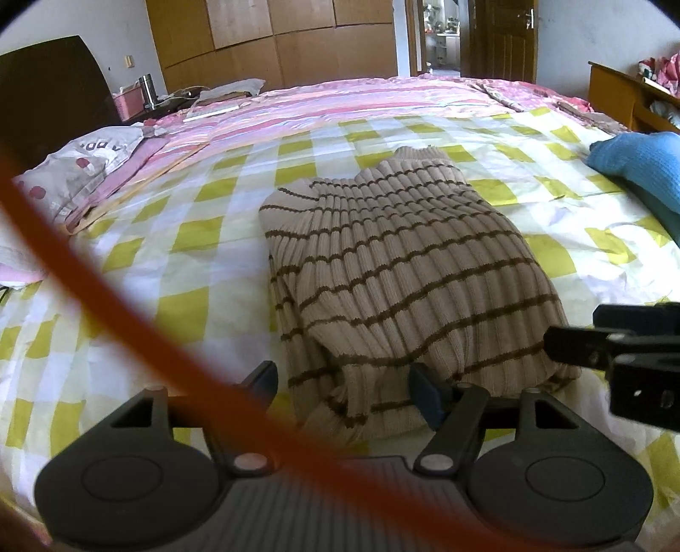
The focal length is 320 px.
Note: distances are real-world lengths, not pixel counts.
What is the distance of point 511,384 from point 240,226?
0.940 feet

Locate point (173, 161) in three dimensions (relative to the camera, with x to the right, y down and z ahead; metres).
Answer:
(-0.387, -0.302, 0.603)

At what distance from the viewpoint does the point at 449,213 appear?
0.217 metres

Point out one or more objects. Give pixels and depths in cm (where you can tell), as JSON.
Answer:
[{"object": "blue knit garment", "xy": [636, 166]}, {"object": "green-and-white checked bed sheet", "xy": [169, 263], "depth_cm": 28.9}, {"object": "pillow", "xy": [81, 170]}, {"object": "blurred orange cable", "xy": [85, 271]}, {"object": "pink striped quilt", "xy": [340, 106], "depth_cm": 69.2}]

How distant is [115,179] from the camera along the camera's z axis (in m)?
0.556

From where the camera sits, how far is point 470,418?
75 mm

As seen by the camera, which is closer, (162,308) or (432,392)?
(432,392)

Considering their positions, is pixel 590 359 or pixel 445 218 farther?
pixel 445 218

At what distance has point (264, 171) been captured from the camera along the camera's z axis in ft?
1.381

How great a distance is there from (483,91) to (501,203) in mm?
810

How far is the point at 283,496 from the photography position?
51 millimetres

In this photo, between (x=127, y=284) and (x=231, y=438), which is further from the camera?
(x=127, y=284)

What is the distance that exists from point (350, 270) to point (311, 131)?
1.546ft

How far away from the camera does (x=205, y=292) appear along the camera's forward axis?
0.851ft

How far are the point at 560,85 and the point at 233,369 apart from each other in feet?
8.832

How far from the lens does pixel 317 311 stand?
16.3 centimetres

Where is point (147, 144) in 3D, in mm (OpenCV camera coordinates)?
(-538, -413, 679)

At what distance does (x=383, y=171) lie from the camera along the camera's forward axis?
0.980 feet
